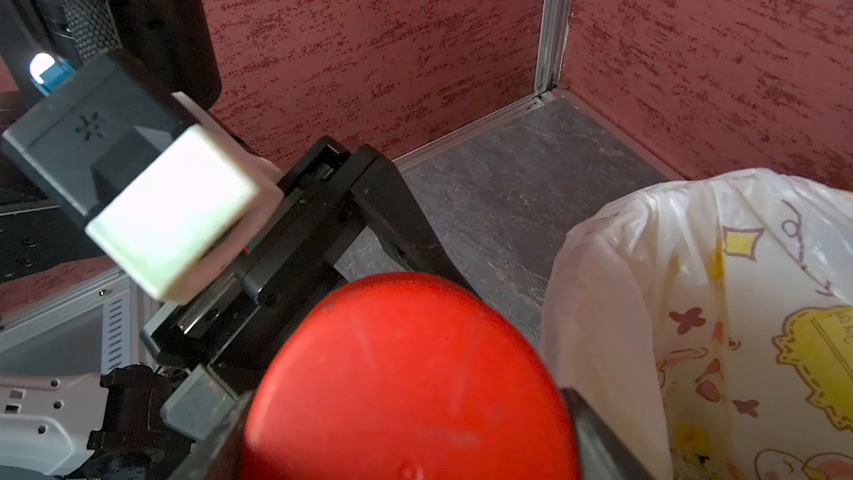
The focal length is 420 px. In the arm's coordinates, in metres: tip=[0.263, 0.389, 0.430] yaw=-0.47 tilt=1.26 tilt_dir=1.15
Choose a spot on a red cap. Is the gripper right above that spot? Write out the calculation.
Red cap: at (414, 430)
Spot straight below the gripper: (405, 420)
Gap right in the image: about 0.004 m
Gap up in the image: about -0.008 m
Image right, in the arm's axes = (cos(yaw), sin(yaw)) = (cos(-0.47), sin(-0.47)) = (0.892, -0.453)
Image up, in the arm's axes = (-sin(yaw), cos(yaw)) = (0.453, 0.892)
Move = gap right * image right + gap up * image up = 0.004 * (0.892, -0.453) + (-0.008) * (0.453, 0.892) = (0.000, -0.009) m
Goal = tip + move = (0.263, 0.389) + (0.000, -0.009) = (0.263, 0.380) m
Length of the move = sqrt(0.000^2 + (-0.009)^2) = 0.009 m
Lined up (within 0.02 m)? 0.009 < 0.02, so yes
